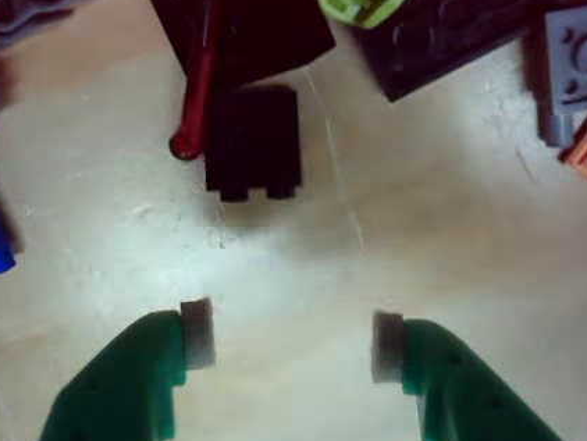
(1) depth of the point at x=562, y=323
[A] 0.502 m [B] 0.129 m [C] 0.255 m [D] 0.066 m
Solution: B
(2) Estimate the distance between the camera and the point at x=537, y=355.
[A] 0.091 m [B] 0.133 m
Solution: B
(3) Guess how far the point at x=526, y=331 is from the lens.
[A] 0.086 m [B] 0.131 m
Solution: B
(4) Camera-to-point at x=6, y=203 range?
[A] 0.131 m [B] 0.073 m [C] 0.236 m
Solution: A
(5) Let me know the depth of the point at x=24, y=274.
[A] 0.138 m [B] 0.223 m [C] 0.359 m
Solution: A
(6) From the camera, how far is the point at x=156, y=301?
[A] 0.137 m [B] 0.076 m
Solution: A
